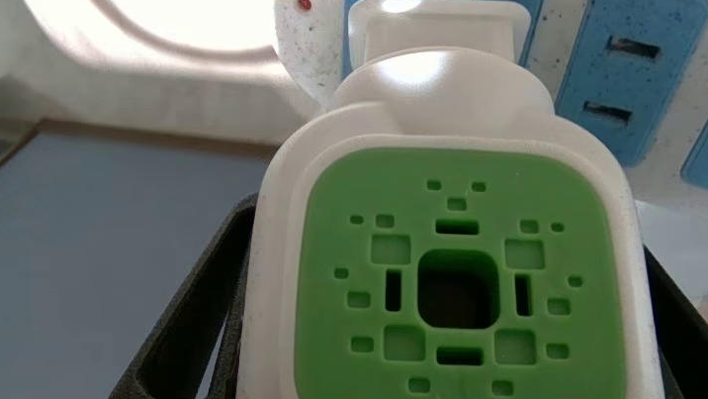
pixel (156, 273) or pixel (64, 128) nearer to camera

pixel (156, 273)

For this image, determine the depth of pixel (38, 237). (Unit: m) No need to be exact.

1.3

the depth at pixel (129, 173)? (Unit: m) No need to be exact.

1.4

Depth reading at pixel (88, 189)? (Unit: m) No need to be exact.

1.4

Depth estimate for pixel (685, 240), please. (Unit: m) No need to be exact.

0.8

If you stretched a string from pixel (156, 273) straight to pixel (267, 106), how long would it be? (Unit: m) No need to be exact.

0.4

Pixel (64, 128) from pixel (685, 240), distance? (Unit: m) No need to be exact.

1.3

